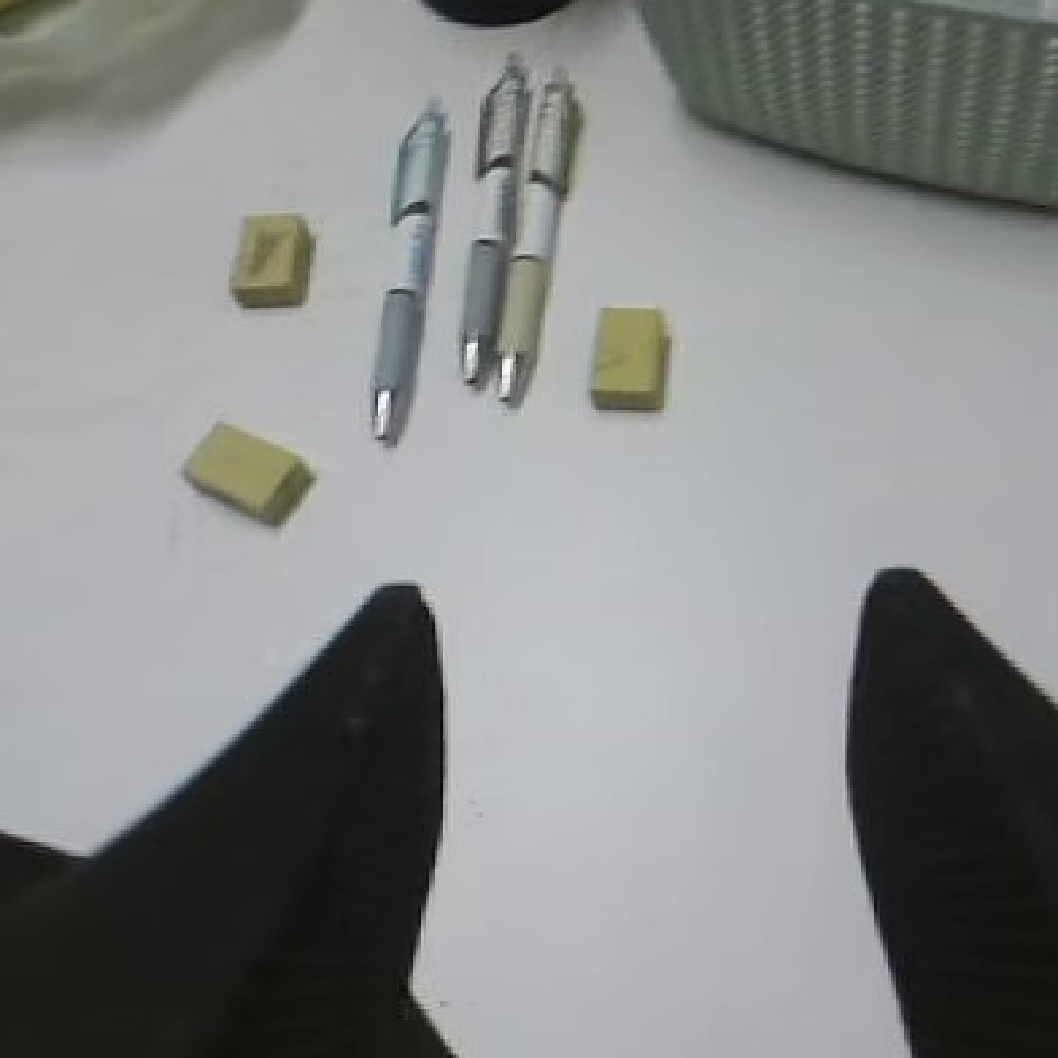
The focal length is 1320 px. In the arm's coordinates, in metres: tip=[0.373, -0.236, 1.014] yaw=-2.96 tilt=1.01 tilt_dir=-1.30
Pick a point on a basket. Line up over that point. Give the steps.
Basket: pixel (862, 55)
Where the gripper would land: (772, 1036)
Error right in the image ≈ 0.045 m
Error up in the image ≈ 0.253 m
Image right, in the arm's axes = (cos(yaw), sin(yaw)) = (cos(-2.96), sin(-2.96)) = (-0.984, -0.181)
Image up, in the arm's axes = (-sin(yaw), cos(yaw)) = (0.181, -0.984)
Move = error right × image right + error up × image up = 0.045 × (-0.984, -0.181) + 0.253 × (0.181, -0.984) = (0.002, -0.257) m
Goal = tip + move = (0.373, -0.236) + (0.002, -0.257) = (0.375, -0.493) m
Length of the move = √(0.002² + (-0.257)²) = 0.257 m
Lined up already (within 0.02 m)? 0.257 ≥ 0.02, so no
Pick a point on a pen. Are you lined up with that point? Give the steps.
Pen: pixel (419, 176)
Where the gripper would land: (772, 1036)
Error right in the image ≈ -0.103 m
Error up in the image ≈ 0.271 m
Image right, in the arm's axes = (cos(yaw), sin(yaw)) = (cos(-2.96), sin(-2.96)) = (-0.984, -0.181)
Image up, in the arm's axes = (-sin(yaw), cos(yaw)) = (0.181, -0.984)
Move = error right × image right + error up × image up = -0.103 × (-0.984, -0.181) + 0.271 × (0.181, -0.984) = (0.150, -0.248) m
Goal = tip + move = (0.373, -0.236) + (0.150, -0.248) = (0.523, -0.484) m
Length of the move = √(0.150² + (-0.248)²) = 0.290 m
Lined up (within 0.02 m)? 0.290 ≥ 0.02, so no
